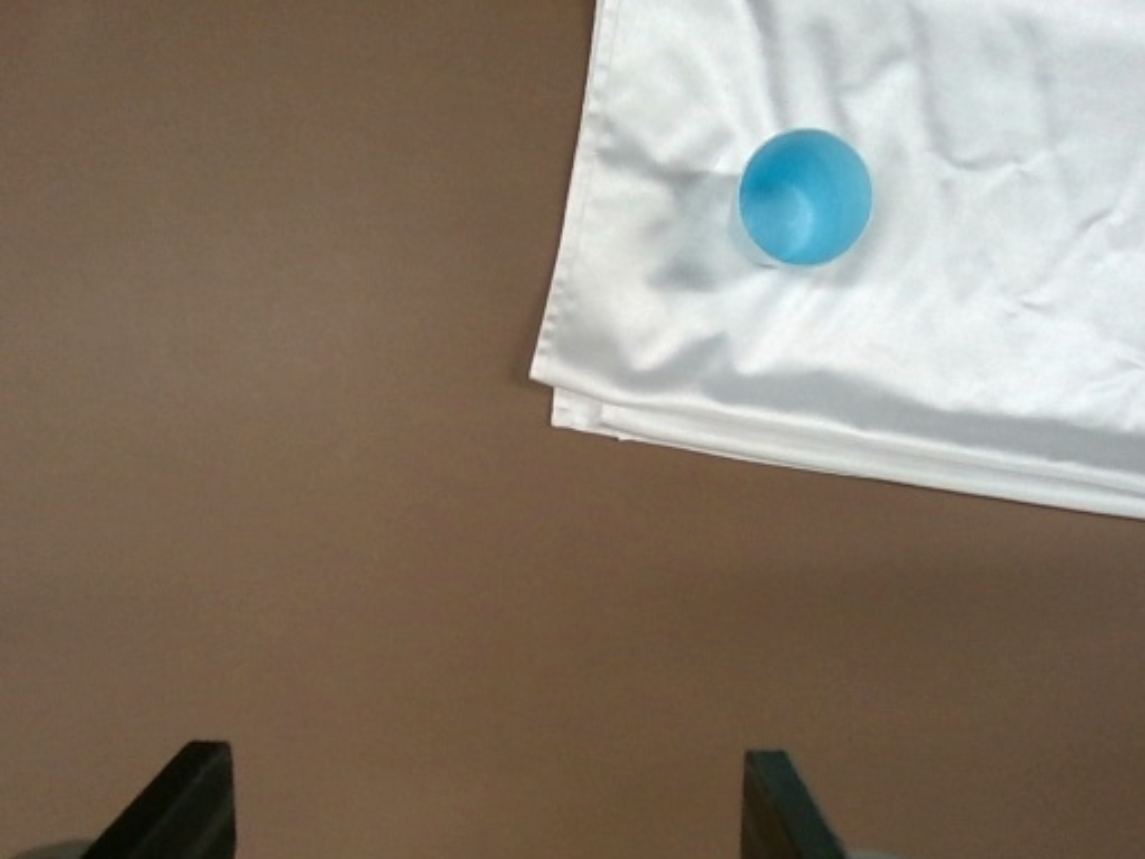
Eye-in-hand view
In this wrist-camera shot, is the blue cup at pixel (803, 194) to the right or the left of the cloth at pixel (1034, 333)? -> Left
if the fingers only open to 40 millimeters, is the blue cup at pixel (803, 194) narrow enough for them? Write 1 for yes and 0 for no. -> 0
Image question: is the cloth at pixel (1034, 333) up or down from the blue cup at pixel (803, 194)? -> Down
